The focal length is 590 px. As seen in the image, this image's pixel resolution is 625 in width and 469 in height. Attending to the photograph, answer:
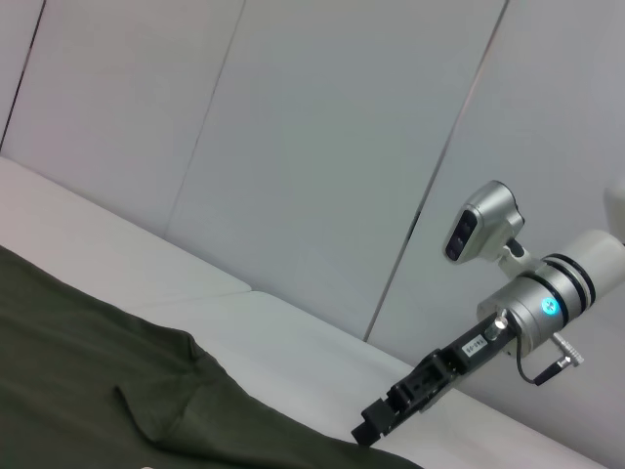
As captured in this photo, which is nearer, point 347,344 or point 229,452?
point 229,452

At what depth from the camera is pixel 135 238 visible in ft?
3.02

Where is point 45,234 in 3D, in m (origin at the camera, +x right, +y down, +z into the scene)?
(-0.334, -0.005, 0.771)

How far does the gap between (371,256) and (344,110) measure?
0.22 m

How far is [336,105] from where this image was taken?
88.4cm

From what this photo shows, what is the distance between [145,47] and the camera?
1.01 m

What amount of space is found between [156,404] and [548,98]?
1.988 feet

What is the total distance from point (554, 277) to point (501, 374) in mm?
287

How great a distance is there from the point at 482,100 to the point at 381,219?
8.27 inches

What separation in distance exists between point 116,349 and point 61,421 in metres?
0.13

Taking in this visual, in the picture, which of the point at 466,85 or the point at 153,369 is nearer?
the point at 153,369

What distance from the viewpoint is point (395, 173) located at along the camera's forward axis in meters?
0.85

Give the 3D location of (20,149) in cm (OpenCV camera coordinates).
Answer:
(-52.8, -16.6, 110.9)

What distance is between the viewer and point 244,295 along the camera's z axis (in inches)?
33.67

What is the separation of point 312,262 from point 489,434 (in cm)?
34.9

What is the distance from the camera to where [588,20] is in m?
0.75

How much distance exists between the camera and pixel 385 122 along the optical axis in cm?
85.4

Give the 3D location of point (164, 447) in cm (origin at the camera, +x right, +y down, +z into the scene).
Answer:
(-9.6, 14.2, 40.8)

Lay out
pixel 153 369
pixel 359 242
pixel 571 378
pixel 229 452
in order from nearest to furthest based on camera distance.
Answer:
pixel 229 452, pixel 153 369, pixel 571 378, pixel 359 242

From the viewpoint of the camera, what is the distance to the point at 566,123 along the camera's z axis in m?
0.76

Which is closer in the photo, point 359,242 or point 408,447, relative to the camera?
point 408,447

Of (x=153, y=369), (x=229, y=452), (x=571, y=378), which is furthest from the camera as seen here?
(x=571, y=378)

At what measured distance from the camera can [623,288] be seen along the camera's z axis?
2.402ft
